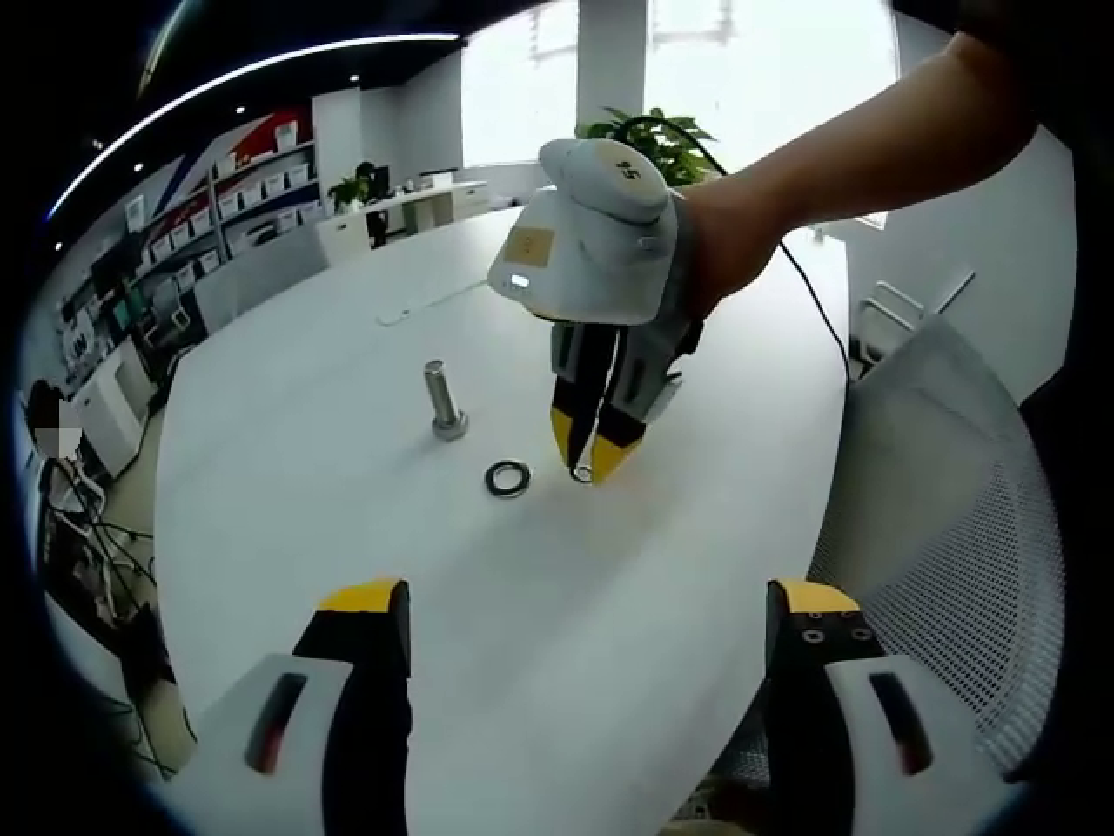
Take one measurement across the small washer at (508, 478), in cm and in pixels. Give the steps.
Real size ~ 3.4 cm
Edges: (484, 478), (530, 478)
Size in pixels = 530 - 484 = 46 px
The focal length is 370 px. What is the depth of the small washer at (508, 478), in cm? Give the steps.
Depth = focal length * real size / size in pixels = 370 * 3.4 / 46 = 27.3 cm
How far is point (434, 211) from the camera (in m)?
2.279
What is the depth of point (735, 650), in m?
0.171
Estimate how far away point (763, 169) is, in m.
0.146
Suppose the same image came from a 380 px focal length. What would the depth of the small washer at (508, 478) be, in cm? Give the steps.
Depth = focal length * real size / size in pixels = 380 * 3.4 / 46 = 28.1 cm
